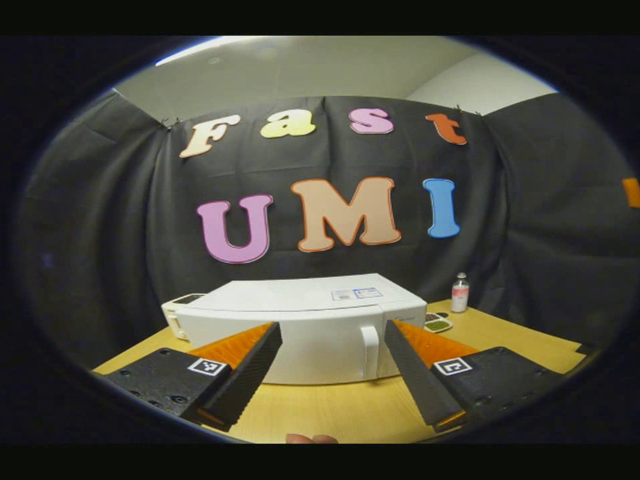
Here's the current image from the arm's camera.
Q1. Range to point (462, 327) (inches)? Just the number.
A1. 20

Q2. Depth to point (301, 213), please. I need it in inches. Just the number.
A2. 28

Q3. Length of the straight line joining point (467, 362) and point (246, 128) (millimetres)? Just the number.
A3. 968

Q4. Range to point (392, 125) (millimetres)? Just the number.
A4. 721

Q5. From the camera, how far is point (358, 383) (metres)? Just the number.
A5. 0.31

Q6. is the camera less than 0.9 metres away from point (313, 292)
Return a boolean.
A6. True

